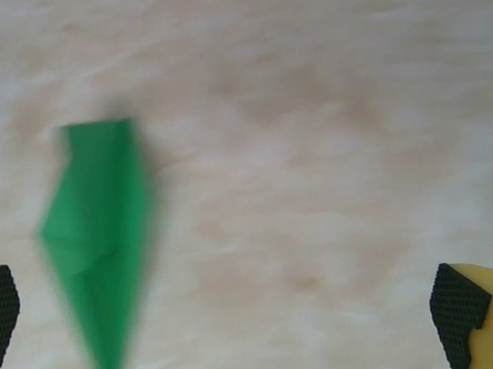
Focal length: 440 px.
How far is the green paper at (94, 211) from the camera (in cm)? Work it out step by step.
Actual span ≈ 16.3 cm
Opposite edges: (84, 338), (102, 121)
Span in the image = √((102 − 84)² + (338 − 121)²) = 218 px
Distance = focal length × actual span / span in the image = 440 × 16.3 / 218 = 32.9 cm
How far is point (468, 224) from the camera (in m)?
0.291
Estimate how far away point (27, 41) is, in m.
0.421
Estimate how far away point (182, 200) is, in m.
0.331
